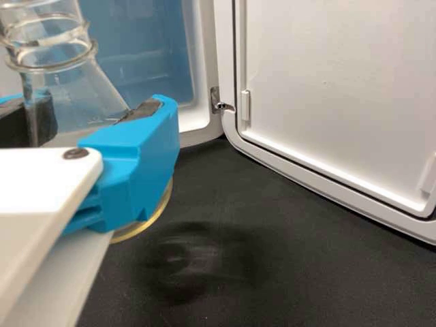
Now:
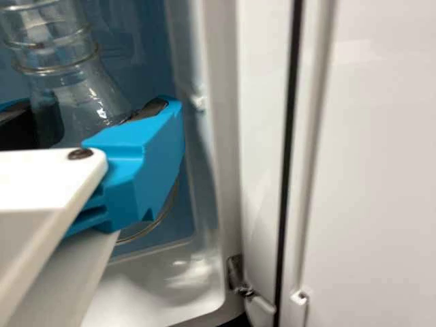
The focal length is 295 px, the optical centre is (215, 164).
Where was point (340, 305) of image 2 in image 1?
[263, 86]
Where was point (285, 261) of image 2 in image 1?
[237, 71]
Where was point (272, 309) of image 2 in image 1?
[234, 110]
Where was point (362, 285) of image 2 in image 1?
[269, 66]
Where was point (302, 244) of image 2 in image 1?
[245, 57]
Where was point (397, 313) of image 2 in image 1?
[283, 74]
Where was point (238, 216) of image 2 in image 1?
[214, 57]
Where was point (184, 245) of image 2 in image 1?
[187, 105]
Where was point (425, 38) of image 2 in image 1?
out of view
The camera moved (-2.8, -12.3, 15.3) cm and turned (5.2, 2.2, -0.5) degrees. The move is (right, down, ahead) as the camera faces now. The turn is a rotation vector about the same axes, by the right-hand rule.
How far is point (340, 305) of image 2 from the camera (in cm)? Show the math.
Same point in image 1: (263, 86)
Lens distortion: small
With the camera's turn undone = (263, 86) rotated by (-5.2, -2.2, 0.5) degrees = (251, 115)
Disparity in y = 115 - 305 = -190 px
Pixels from centre = 115 - 164 = -49 px
Depth = (focal length * move down - pixels from centre * move ahead) / disparity = (295 * (-12.3) - (-49) * 15.3) / (-190) = (-3628.5 - (-749.7)) / (-190) = -2878.8 / (-190) = 15.2 cm
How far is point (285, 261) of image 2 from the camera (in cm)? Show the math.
Same point in image 1: (237, 71)
Lens distortion: small
With the camera's turn undone = (237, 71) rotated by (-5.2, -2.2, 0.5) degrees = (226, 100)
Disparity in y = 100 - 261 = -161 px
Pixels from centre = 100 - 164 = -64 px
Depth = (focal length * move down - pixels from centre * move ahead) / disparity = (295 * (-12.3) - (-64) * 15.3) / (-161) = (-3628.5 - (-979.2)) / (-161) = -2649.3 / (-161) = 16.5 cm
